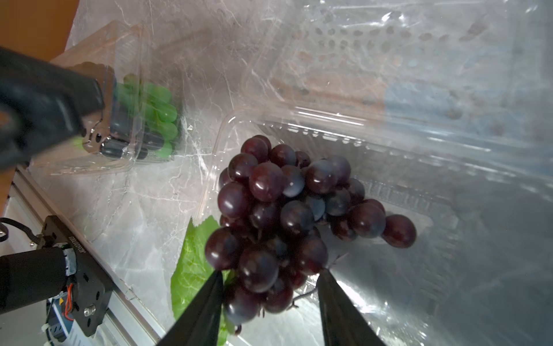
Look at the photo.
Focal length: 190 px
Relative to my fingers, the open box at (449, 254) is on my right.
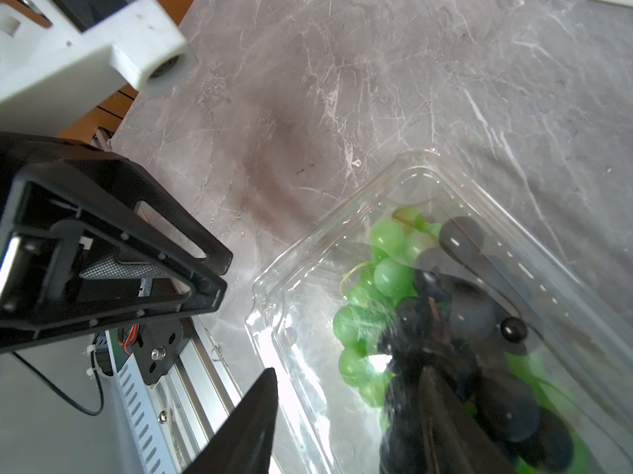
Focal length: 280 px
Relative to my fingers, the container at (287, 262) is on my left.
